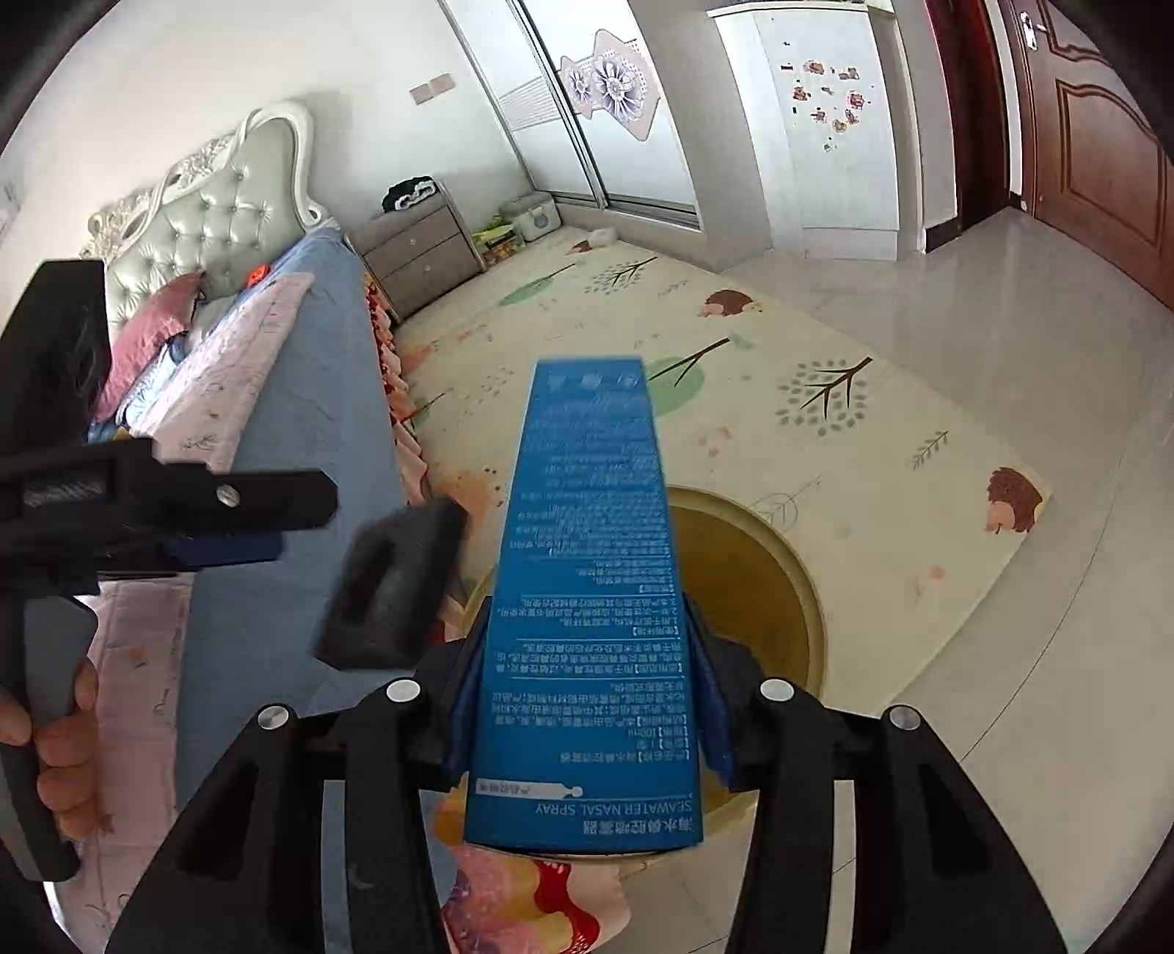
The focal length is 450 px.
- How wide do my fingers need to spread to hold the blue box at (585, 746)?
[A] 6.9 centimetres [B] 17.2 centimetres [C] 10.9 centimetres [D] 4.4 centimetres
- D
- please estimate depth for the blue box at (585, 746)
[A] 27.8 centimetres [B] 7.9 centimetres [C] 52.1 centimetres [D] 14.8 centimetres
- B
